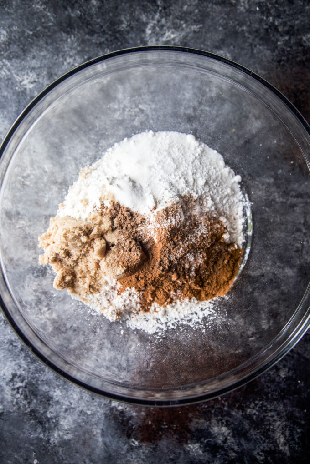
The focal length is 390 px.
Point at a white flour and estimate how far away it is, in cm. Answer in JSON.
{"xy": [150, 192], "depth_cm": 28.1}
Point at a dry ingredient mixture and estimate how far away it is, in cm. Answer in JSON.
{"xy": [149, 231], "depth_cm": 27.7}
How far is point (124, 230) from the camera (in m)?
0.275
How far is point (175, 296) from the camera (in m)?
0.296
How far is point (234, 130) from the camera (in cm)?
31.7
